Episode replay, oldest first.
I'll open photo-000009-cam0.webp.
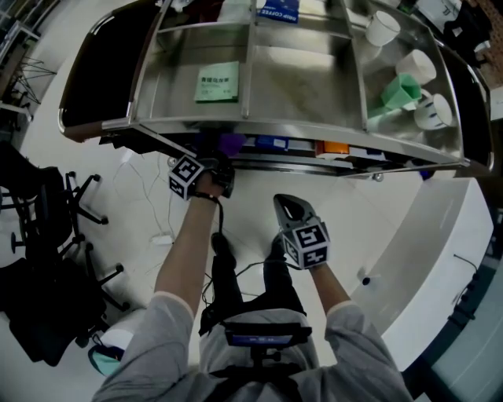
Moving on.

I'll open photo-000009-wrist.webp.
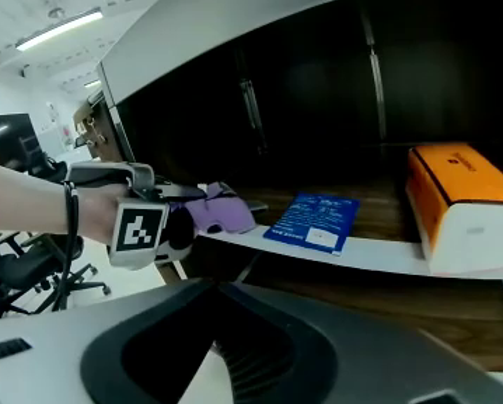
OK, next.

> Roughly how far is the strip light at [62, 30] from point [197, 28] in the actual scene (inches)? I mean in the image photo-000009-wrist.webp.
120.4
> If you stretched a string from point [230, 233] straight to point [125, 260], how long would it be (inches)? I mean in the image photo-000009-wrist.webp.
6.0
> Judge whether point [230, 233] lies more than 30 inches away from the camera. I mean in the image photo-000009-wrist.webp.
no
